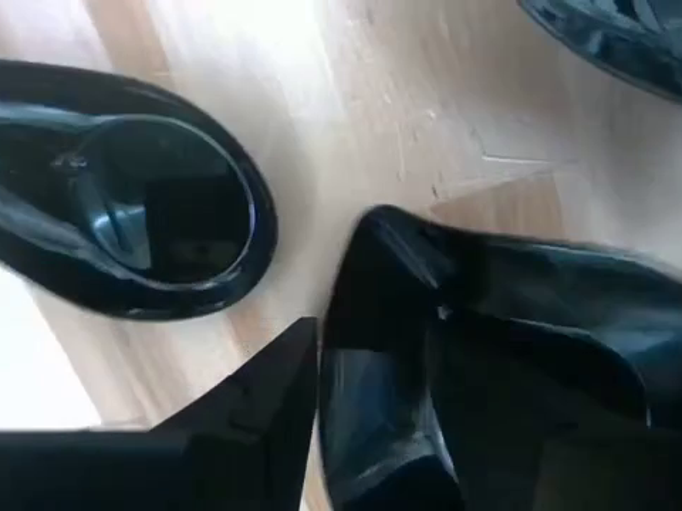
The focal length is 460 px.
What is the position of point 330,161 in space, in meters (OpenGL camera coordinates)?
(-0.002, 0.020, -0.100)

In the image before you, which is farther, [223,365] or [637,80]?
[223,365]

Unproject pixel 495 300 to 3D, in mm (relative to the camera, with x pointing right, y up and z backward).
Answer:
(33, -10, -99)

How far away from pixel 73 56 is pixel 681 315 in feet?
0.459

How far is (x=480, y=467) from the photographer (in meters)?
0.078

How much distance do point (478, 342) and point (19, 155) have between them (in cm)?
9.6

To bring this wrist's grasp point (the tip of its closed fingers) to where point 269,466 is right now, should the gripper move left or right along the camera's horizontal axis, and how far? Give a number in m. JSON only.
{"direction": "left", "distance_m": 0.018}

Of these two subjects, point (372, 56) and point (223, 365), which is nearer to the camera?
point (372, 56)

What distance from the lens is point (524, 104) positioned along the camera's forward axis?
95 millimetres

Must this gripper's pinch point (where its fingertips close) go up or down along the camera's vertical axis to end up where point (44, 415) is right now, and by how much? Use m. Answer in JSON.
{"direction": "down", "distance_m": 0.025}

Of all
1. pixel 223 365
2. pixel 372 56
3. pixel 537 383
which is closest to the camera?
pixel 537 383

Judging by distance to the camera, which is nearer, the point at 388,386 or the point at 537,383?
the point at 537,383

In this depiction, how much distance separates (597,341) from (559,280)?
0.016 m

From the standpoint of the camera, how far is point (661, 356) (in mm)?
98

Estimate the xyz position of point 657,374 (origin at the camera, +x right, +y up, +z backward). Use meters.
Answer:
(0.067, -0.025, -0.099)

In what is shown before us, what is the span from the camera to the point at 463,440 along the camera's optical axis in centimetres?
8.4

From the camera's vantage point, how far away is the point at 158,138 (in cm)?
9.1

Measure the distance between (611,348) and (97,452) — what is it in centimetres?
10.0

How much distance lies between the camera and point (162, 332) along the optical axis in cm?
11.5

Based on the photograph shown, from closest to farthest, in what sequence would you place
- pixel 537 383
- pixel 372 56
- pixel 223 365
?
pixel 537 383 → pixel 372 56 → pixel 223 365

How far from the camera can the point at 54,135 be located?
0.086 meters

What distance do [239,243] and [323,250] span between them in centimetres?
1.9

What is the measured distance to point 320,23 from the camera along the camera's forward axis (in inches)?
3.63

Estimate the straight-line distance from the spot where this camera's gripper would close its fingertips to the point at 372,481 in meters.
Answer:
0.036

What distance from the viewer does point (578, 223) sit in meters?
0.101

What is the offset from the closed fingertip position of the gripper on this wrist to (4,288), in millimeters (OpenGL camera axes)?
(-93, 11, -4)

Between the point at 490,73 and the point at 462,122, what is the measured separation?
11 millimetres
